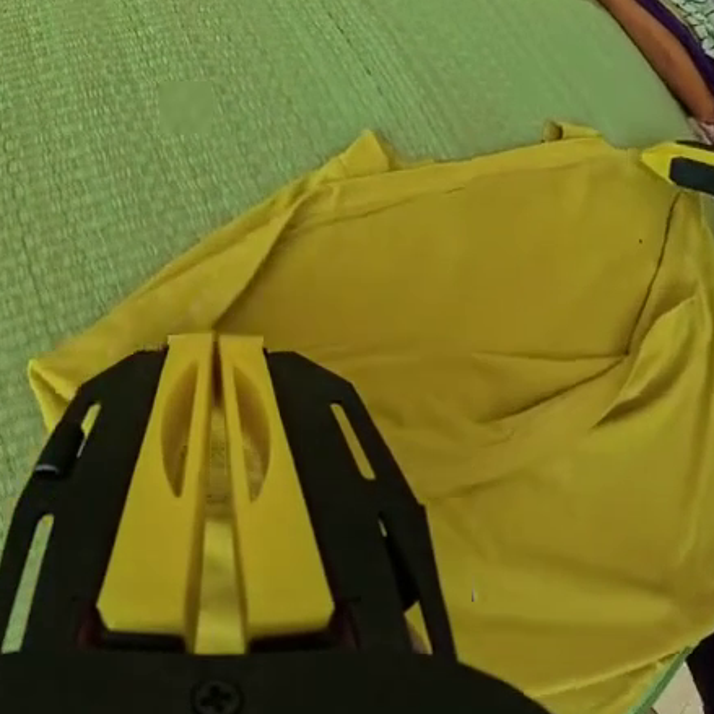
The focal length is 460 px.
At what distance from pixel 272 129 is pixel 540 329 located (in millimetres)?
244

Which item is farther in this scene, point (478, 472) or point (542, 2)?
point (542, 2)

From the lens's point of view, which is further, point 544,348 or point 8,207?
point 544,348

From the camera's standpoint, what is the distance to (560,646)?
0.297m

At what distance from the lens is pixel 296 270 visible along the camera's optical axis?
0.259m

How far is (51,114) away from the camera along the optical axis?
0.705 feet

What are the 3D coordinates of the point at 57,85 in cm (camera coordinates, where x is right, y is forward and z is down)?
(-18.1, 22.0, -18.1)

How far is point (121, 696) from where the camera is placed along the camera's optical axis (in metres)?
0.042

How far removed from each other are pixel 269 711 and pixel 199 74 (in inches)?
13.39

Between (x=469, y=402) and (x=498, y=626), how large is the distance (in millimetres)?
152

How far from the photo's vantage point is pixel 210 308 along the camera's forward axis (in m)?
0.229

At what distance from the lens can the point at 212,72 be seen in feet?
0.896

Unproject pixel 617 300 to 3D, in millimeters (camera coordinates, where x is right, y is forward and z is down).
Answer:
(252, 413, -51)

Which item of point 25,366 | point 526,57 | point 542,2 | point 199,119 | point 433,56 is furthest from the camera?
point 542,2

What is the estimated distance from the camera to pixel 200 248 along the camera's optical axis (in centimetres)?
23.8

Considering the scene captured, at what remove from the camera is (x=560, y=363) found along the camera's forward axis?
0.352m

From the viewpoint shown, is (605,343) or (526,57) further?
(526,57)

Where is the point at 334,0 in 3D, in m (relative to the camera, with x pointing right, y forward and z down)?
(0.002, 0.349, -0.323)

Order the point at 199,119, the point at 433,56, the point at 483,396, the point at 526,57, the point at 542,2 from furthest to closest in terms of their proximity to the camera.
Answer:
the point at 542,2
the point at 526,57
the point at 433,56
the point at 483,396
the point at 199,119

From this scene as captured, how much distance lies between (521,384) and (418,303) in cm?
10.0

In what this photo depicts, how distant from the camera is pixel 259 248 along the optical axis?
0.812 feet

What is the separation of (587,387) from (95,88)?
41.6cm

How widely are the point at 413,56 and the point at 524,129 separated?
5.07 inches
